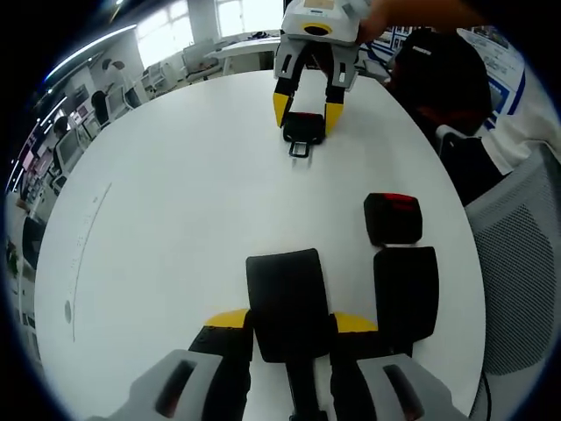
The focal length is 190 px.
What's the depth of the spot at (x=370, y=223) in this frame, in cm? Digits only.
14.8
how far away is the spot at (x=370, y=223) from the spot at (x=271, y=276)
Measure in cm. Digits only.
9.6
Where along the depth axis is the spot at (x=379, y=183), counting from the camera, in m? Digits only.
0.183
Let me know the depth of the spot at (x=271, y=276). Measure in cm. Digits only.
10.4
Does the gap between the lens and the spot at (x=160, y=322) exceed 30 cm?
No
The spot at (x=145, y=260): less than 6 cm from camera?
No
